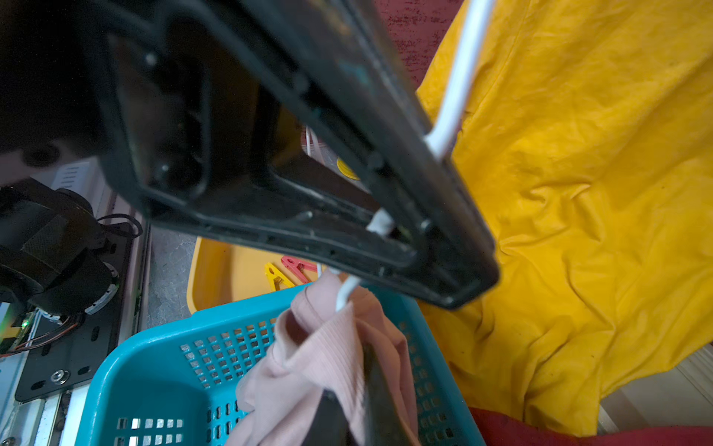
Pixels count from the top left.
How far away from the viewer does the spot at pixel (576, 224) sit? approximately 32.1 cm
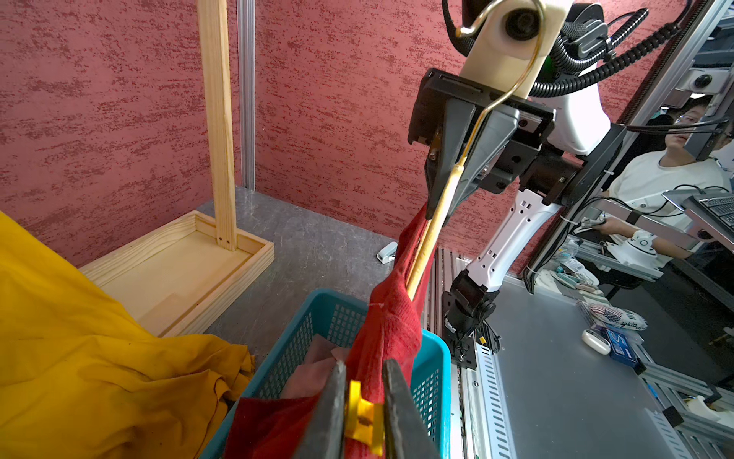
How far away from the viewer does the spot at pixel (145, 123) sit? approximately 54.9 cm
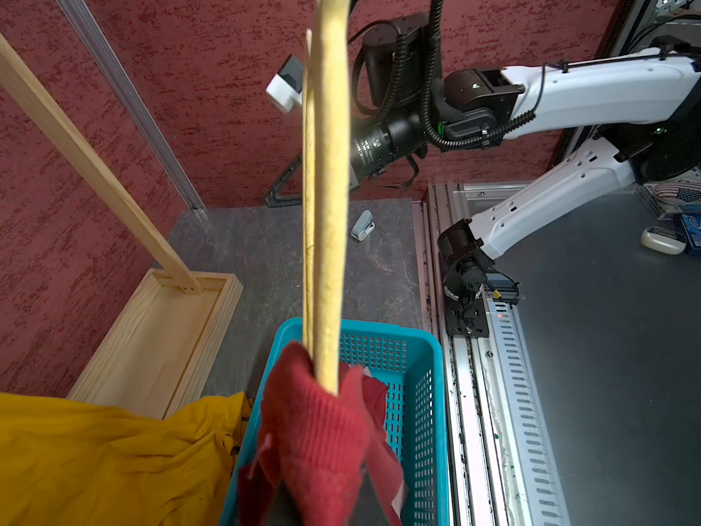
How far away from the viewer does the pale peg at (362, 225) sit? approximately 72.8 cm
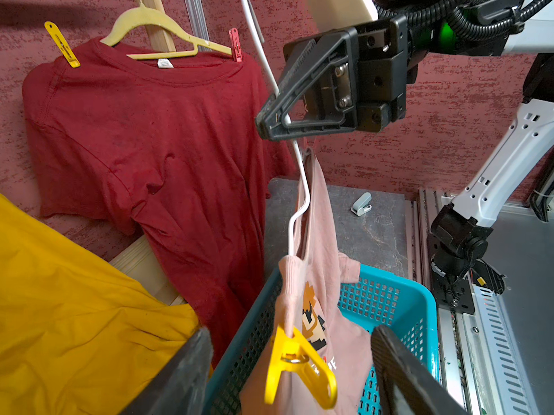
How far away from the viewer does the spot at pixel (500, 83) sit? approximately 52.9 cm
